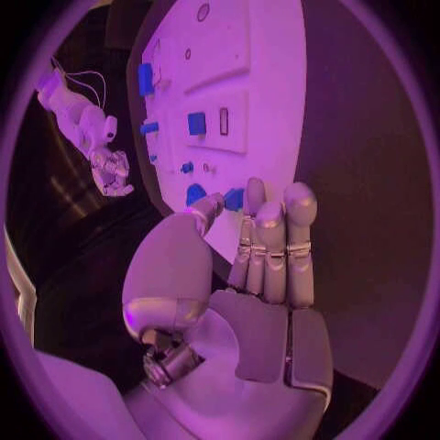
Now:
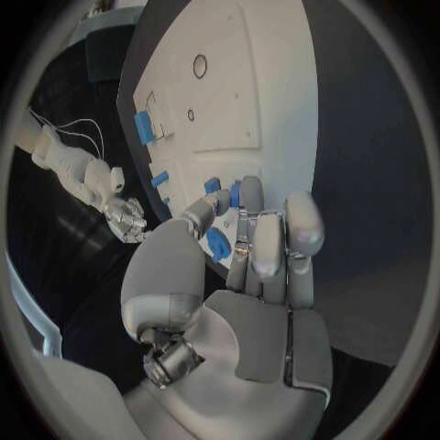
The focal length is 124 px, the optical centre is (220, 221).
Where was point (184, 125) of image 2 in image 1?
[181, 65]
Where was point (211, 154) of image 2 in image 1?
[200, 89]
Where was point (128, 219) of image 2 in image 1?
[111, 166]
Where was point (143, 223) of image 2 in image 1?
[125, 172]
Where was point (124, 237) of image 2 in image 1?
[104, 189]
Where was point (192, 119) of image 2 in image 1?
[188, 57]
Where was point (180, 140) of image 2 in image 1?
[174, 84]
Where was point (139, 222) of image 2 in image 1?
[121, 171]
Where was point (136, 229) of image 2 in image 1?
[117, 183]
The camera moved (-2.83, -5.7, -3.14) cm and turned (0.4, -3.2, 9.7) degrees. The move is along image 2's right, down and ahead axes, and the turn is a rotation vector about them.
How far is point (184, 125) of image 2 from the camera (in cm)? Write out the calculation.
In image 1: (181, 65)
Lens distortion: too large to triangulate
Estimated depth: about 15.6 cm
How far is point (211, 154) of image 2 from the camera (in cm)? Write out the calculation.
In image 1: (200, 89)
Lens distortion: too large to triangulate
Estimated depth: about 15.8 cm
